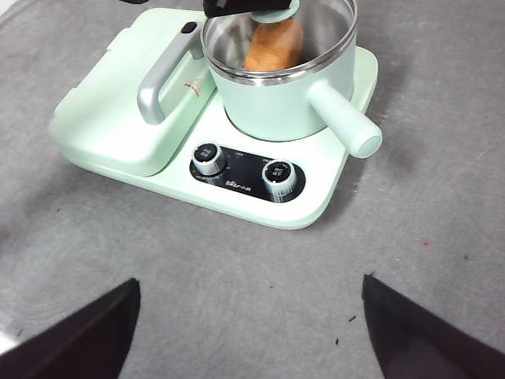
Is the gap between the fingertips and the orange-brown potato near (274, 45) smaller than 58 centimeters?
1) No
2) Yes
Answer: 2
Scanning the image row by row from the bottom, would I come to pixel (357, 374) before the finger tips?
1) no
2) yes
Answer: 2
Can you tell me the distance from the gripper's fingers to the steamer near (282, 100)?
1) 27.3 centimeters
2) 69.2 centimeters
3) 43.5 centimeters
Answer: 1
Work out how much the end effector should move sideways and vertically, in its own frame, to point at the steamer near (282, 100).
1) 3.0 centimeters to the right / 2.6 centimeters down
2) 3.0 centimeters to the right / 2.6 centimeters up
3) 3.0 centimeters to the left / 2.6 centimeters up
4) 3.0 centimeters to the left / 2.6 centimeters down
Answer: 2
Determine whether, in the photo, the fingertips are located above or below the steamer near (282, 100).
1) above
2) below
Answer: 2
